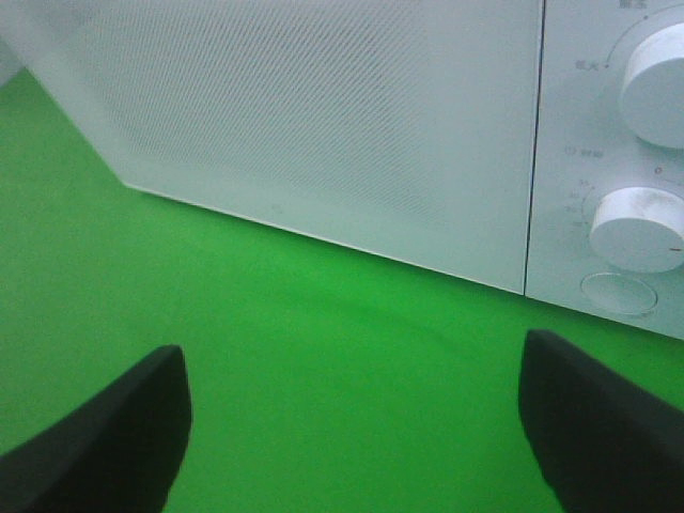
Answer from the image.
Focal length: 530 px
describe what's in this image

A pale grey-white appliance with a finely perforated or dotted panel and round white knobs sits on a bright green surface, with two dark, blurry gripper fingers at the bottom corners.

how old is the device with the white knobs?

Can't tell from the photo.

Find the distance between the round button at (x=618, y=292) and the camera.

25.7 centimetres

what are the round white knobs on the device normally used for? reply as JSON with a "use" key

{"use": "adjusting the device's settings"}

